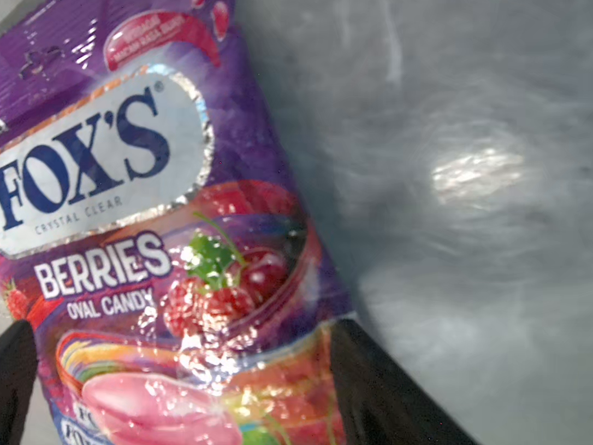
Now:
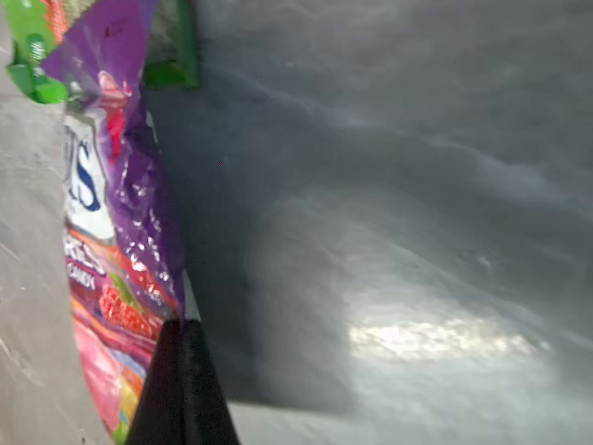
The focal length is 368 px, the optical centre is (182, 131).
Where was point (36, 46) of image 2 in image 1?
out of view
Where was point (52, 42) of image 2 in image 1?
out of view
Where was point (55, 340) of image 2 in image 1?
out of view
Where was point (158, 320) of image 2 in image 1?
moved
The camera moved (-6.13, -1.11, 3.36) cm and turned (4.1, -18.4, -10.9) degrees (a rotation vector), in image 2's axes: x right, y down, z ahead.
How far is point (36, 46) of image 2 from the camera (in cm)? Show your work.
Match in image 1: out of view, so can't triangulate
Depth by eye ≈ 21.3 cm
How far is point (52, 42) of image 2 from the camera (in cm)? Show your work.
Match in image 1: out of view, so can't triangulate
Depth by eye ≈ 20.5 cm
